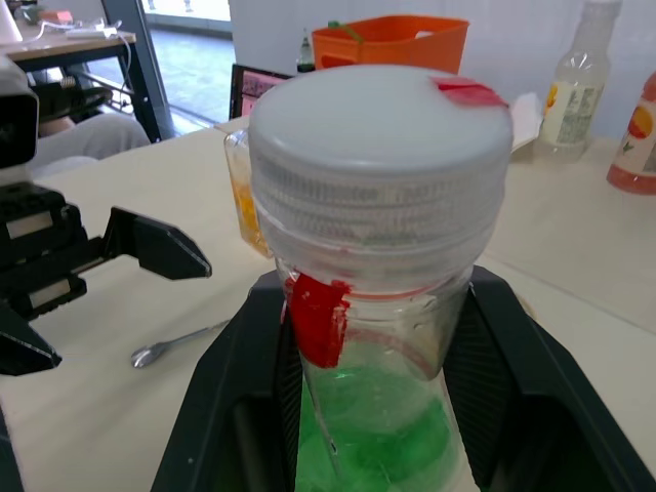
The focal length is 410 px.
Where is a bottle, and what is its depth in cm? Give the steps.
Position in the image: (584, 67)
Opposite edges: (556, 72), (603, 86)
Apparent span = √((603 - 556)² + (86 - 72)²) = 49 px
Actual span ≈ 5.8 cm
Distance from the camera = focal length · actual span / apparent span = 410 · 5.8 / 49 = 48.5 cm
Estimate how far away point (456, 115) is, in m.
0.06
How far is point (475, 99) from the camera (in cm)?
6.4
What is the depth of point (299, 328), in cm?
6.7
